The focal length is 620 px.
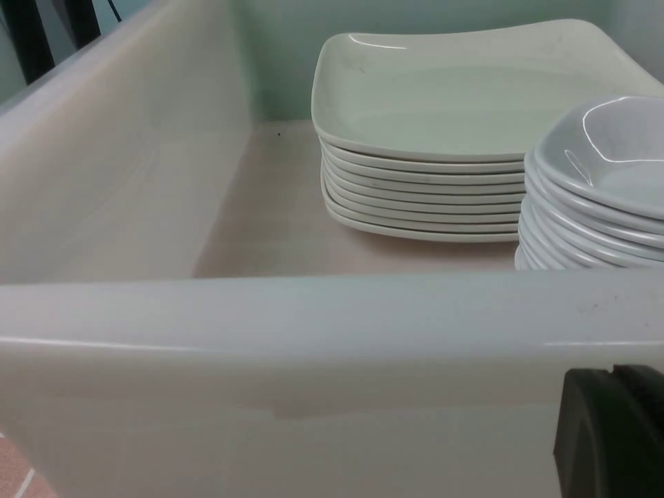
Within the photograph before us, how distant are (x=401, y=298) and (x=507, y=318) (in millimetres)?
22

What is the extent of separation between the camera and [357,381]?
124 millimetres

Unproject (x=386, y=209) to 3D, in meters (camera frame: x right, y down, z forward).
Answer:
(0.034, -0.025, 0.390)

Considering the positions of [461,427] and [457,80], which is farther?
[457,80]

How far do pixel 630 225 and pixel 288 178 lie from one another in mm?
328

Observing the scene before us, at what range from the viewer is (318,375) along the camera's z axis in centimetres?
12.4

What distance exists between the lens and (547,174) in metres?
0.26

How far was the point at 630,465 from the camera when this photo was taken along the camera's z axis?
0.07 meters

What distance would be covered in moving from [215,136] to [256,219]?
73 mm

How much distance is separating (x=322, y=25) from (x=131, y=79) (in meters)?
0.27

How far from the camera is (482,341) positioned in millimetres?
117

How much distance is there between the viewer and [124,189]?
0.33m

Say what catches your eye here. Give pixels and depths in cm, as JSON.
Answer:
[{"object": "white tub", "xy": [342, 312], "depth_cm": 12.8}]

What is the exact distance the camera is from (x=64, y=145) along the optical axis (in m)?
0.28

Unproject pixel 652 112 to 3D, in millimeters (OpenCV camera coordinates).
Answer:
(155, -66, 295)

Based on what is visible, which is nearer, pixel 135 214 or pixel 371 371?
pixel 371 371

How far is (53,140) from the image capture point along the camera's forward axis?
0.876 feet

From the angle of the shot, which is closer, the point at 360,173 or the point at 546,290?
the point at 546,290
